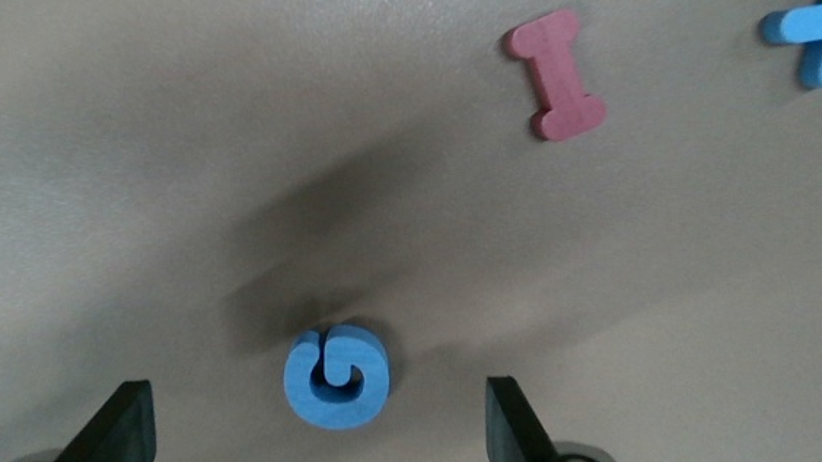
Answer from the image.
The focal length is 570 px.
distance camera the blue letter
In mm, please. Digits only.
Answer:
170
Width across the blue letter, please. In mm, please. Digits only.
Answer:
32
